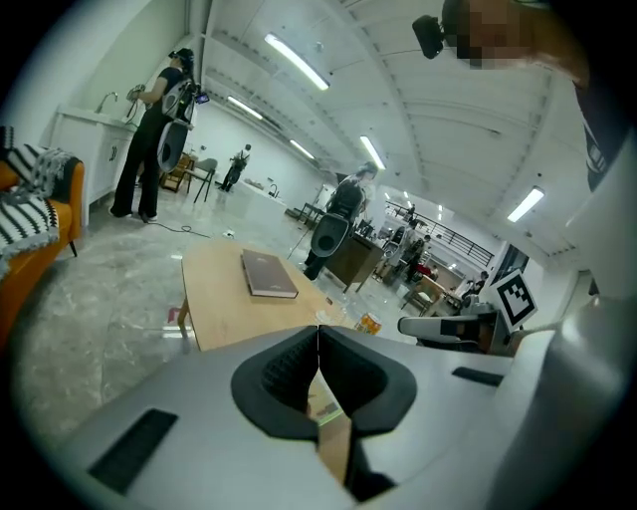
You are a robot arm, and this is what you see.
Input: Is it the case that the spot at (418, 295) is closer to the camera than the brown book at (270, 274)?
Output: no
